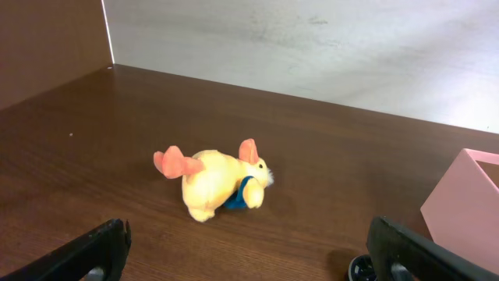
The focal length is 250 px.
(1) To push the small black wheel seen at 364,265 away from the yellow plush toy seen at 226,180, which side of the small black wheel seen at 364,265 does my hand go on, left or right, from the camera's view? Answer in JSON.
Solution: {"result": "left"}
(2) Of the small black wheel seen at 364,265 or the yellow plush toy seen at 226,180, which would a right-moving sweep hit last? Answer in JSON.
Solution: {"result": "the small black wheel"}
